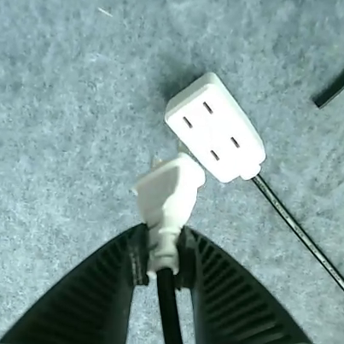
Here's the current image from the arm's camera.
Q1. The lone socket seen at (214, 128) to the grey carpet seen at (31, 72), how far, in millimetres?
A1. 96 millimetres

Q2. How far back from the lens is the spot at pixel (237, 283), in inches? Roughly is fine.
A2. 4 inches

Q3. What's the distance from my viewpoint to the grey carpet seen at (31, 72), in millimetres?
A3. 195 millimetres

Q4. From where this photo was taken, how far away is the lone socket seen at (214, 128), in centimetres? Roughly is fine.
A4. 18 centimetres

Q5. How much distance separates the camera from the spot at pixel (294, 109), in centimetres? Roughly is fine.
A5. 19 centimetres

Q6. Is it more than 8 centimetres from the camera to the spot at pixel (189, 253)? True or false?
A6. true

